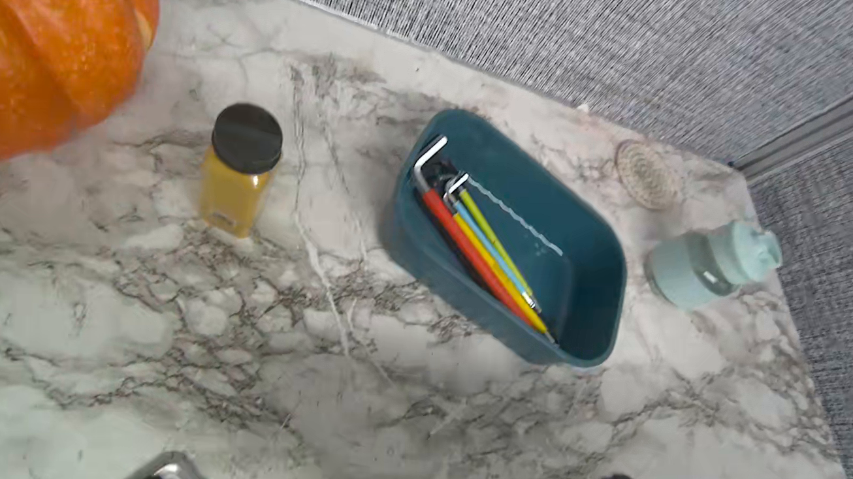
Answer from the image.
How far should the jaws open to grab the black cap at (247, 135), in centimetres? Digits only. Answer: 4.1
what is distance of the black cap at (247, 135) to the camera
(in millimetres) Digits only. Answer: 273
